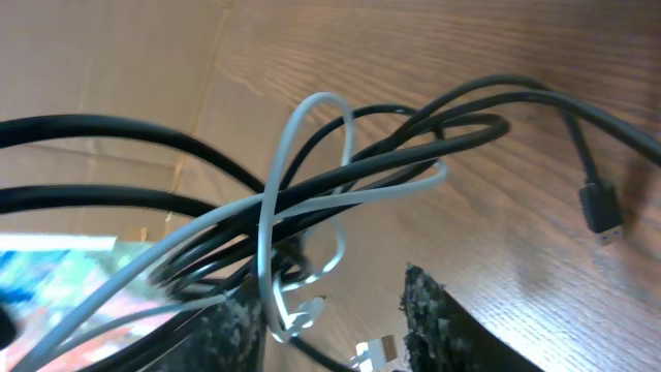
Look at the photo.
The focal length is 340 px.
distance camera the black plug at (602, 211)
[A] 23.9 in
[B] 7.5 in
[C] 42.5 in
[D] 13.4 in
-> B
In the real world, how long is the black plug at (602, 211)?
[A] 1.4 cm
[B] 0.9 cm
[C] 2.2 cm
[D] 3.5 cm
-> D
